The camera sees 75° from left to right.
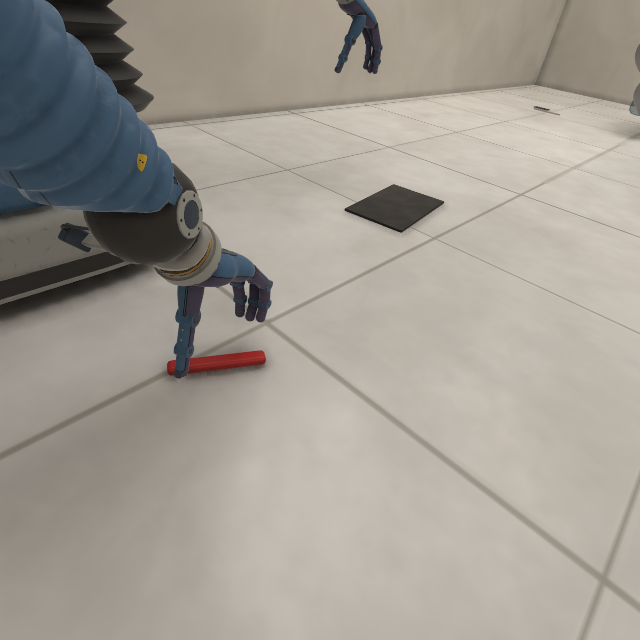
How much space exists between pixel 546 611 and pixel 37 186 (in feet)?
1.679

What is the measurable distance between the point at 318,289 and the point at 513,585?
1.636ft

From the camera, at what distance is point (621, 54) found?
3.061 meters

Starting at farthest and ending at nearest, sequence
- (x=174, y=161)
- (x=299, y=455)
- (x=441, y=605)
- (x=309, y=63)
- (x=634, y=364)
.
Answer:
1. (x=309, y=63)
2. (x=174, y=161)
3. (x=634, y=364)
4. (x=299, y=455)
5. (x=441, y=605)

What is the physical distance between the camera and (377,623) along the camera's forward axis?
35.5 centimetres

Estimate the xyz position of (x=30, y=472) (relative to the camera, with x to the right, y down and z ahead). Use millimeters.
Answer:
(-294, 155, 425)

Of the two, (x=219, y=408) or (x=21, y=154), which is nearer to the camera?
(x=21, y=154)

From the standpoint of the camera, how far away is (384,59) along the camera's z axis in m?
2.064

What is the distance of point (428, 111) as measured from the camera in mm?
2115

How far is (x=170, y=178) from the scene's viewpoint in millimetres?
290

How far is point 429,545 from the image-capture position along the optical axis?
1.350ft

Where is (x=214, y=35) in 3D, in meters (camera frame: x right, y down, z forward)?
(-0.357, -0.962, 1.416)

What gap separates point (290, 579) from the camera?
1.228 ft

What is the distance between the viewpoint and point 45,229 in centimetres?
57.3

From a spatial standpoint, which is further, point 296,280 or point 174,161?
point 174,161

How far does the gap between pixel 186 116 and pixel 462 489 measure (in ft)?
4.942

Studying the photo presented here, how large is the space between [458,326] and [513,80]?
10.904ft

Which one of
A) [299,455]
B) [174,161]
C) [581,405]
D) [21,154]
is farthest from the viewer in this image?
[174,161]

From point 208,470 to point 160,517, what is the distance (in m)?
0.063

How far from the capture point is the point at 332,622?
352 mm

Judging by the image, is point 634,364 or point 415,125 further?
point 415,125

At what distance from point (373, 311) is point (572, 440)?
33.5 centimetres

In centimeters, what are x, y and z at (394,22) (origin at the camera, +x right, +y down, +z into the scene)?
(35.4, -141.2, 198.8)
